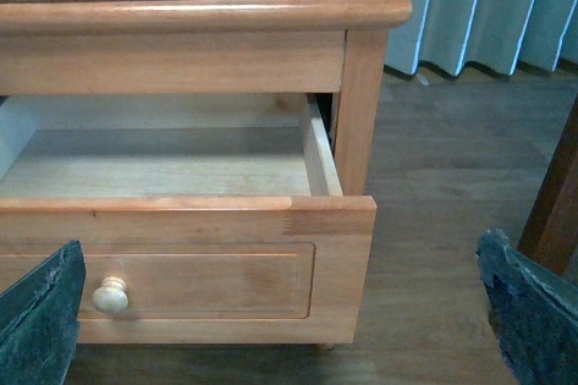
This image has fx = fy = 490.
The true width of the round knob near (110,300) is 2 cm.
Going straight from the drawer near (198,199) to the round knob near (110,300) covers 9 cm.
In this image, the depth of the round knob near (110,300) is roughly 34 cm.
